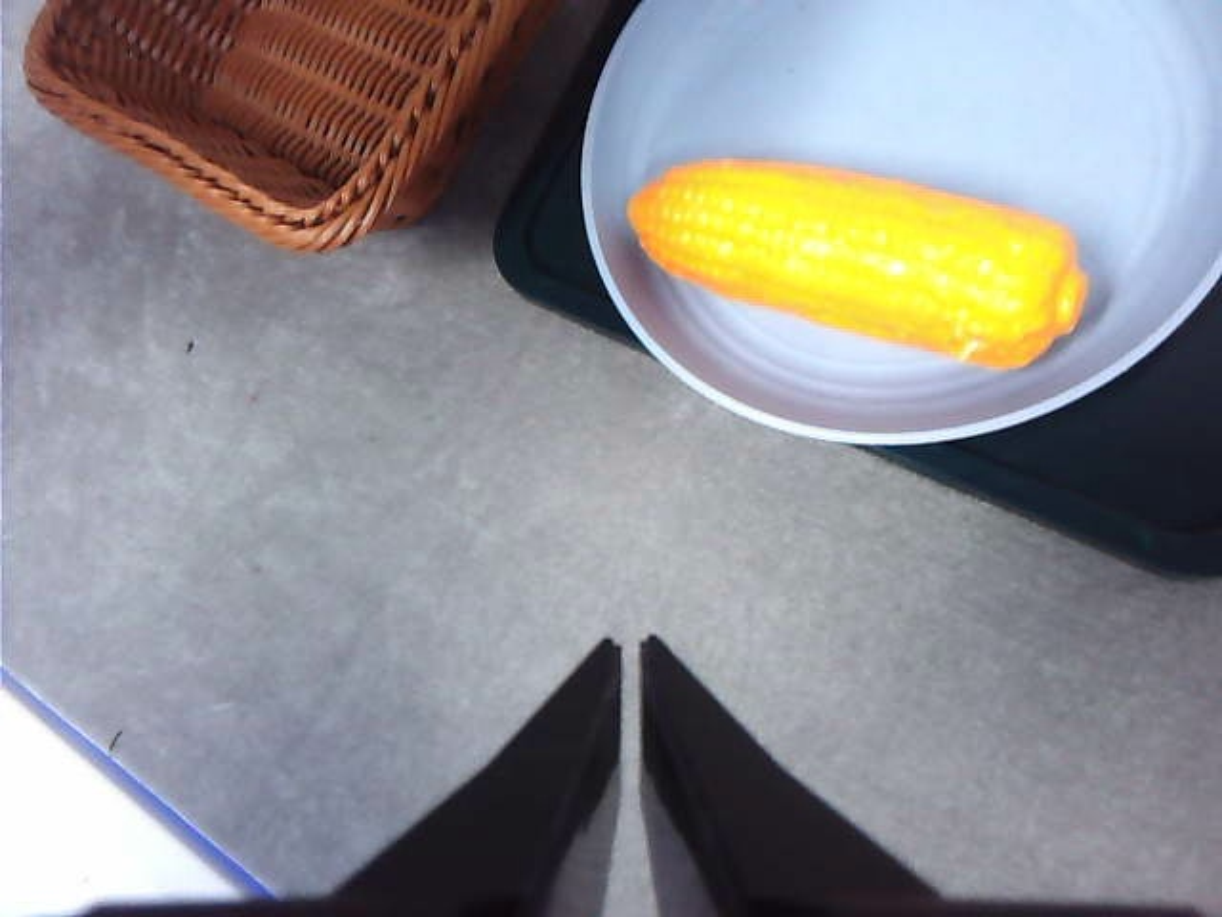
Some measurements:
<question>If the right half of the photo were blacked out, could you still see the corn?</question>
<answer>No.</answer>
<question>A card covers exactly one half of the image, left or right. Which half must it be if the part of the plate near 917,77 is hidden?</question>
<answer>Right.</answer>
<question>If the camera rolled a half turn around its lens axis, which side of the image would the corn be on, left or right?</question>
<answer>Left.</answer>
<question>If the photo were rotated a quarter turn clockwise, would the basket near 289,107 end up nearer the top or bottom?</question>
<answer>Top.</answer>
<question>To blur out the part of the plate near 917,77 for privacy, which half of the image should I blur, right or left?</question>
<answer>Right.</answer>
<question>If the image were mistakenly rotated 180 degrees, which side of centre would the basket near 289,107 land on, right or left?</question>
<answer>Right.</answer>
